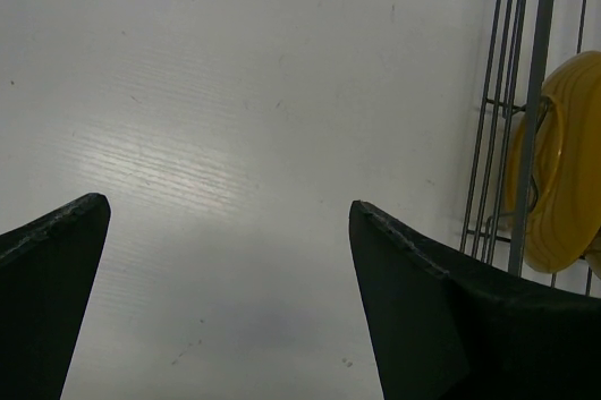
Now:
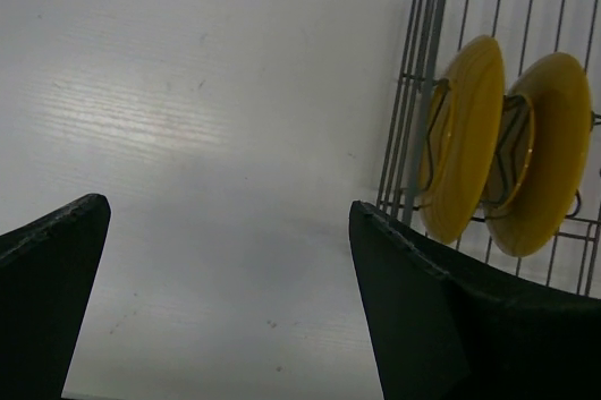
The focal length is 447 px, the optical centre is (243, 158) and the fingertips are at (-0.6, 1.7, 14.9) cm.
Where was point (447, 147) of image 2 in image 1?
[557, 167]
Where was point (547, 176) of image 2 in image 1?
out of view
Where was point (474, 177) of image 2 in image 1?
[593, 199]
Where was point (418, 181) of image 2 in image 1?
[506, 209]
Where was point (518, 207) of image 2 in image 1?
out of view
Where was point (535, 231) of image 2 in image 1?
out of view
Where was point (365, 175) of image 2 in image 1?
[447, 202]
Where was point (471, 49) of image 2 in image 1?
[574, 64]
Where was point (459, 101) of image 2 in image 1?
[567, 116]
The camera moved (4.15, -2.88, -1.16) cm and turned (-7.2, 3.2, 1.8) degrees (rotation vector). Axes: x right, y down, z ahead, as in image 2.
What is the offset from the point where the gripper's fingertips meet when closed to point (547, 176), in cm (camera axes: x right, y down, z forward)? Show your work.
Same point in image 1: out of view, so can't triangulate
Depth by eye ≈ 27.0 cm
Right of the camera ≈ 18.6 cm
Down from the camera ≈ 1.1 cm
From the fingertips = (right, down, depth) − fingertips = (18.6, 1.1, 27.0) − (-0.6, 1.7, 14.9) = (19.2, -0.6, 12.1) cm
Would the fingertips close on that exact spot? no
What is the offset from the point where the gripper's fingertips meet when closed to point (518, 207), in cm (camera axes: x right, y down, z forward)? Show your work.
Same point in image 1: out of view, so can't triangulate
Depth by eye ≈ 29.1 cm
Right of the camera ≈ 18.1 cm
Down from the camera ≈ 3.3 cm
From the fingertips = (right, down, depth) − fingertips = (18.1, 3.3, 29.1) − (-0.6, 1.7, 14.9) = (18.7, 1.6, 14.2) cm
Would the fingertips close on that exact spot? no
